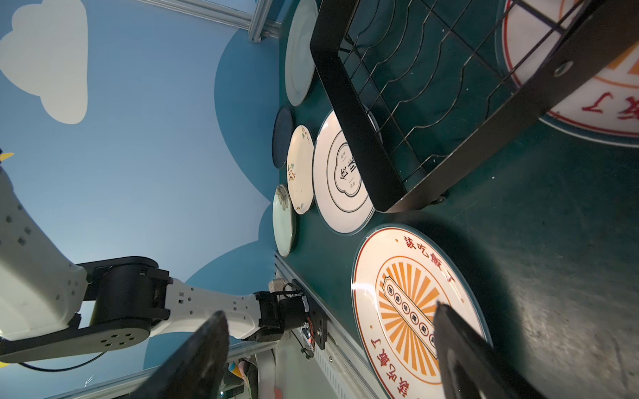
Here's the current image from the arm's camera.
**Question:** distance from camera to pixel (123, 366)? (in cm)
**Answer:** 71.1 cm.

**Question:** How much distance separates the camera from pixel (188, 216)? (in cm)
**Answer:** 74.9 cm.

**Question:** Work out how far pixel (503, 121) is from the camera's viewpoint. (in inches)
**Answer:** 5.6 in.

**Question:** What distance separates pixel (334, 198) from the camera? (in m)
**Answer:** 0.430 m.

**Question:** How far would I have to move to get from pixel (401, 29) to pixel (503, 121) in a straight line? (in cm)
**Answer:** 19.9 cm.

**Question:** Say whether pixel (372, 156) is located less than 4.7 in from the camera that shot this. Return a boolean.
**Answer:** False

